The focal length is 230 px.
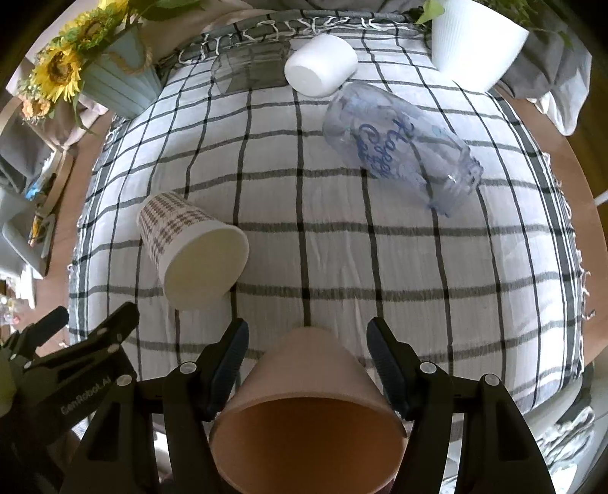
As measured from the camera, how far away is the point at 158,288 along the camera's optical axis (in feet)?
0.636

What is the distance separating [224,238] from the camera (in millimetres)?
148

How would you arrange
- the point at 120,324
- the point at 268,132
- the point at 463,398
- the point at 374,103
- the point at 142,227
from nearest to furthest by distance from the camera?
the point at 463,398, the point at 120,324, the point at 374,103, the point at 142,227, the point at 268,132

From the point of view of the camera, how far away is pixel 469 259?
16.6 cm

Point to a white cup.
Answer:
(321, 68)

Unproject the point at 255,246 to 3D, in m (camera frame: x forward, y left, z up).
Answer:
(0.191, 0.043, 0.012)

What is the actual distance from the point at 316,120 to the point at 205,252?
177mm

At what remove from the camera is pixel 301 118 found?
0.217 m

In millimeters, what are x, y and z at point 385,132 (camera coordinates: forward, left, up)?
(134, -52, 86)

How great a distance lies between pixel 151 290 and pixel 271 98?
255mm

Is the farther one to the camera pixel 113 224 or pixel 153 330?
pixel 113 224

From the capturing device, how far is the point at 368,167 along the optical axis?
0.554ft

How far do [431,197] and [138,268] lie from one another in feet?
0.910

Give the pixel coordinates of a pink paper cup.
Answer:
(308,399)

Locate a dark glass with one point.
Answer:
(247,68)

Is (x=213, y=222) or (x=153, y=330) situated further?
(x=153, y=330)

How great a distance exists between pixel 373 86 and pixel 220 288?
0.201m

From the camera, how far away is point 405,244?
176 mm

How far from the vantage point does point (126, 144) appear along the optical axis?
10.07 inches

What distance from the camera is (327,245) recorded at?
18.3 cm

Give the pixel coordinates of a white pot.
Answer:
(475, 38)
